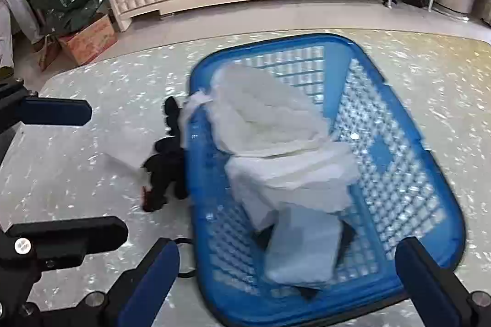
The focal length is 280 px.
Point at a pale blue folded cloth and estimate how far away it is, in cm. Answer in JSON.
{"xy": [302, 249], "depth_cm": 25.6}
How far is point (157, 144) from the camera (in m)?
0.341
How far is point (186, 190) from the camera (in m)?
0.308
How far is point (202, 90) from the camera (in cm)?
24.5
